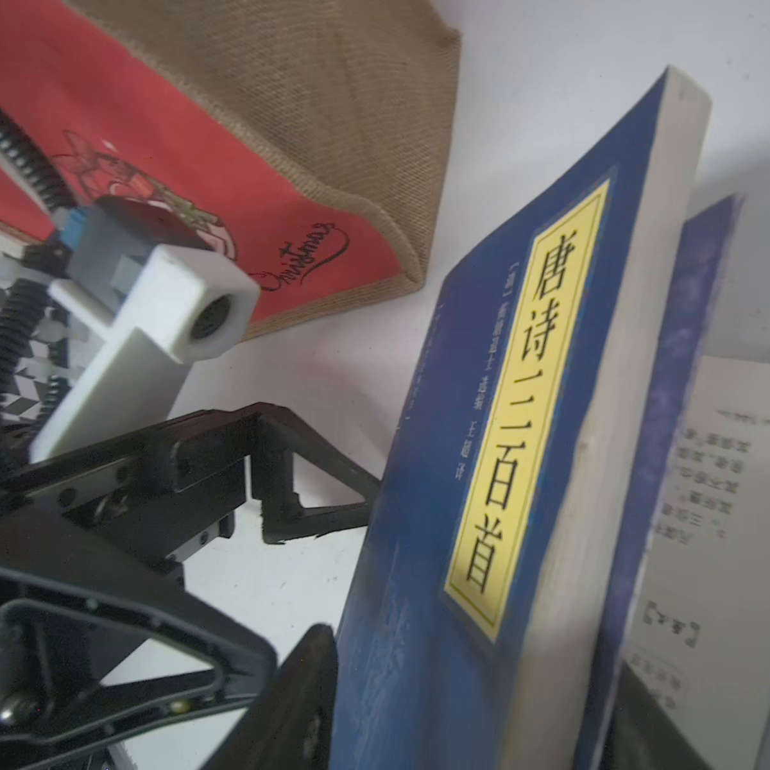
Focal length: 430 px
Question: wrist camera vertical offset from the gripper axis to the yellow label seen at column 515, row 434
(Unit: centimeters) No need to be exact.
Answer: up: 4

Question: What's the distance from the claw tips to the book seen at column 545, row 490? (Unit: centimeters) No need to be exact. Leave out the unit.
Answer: 5

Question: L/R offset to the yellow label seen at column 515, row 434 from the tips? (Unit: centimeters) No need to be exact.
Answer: right: 2

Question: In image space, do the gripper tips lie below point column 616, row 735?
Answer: no

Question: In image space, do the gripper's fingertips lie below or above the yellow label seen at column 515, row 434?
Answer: below

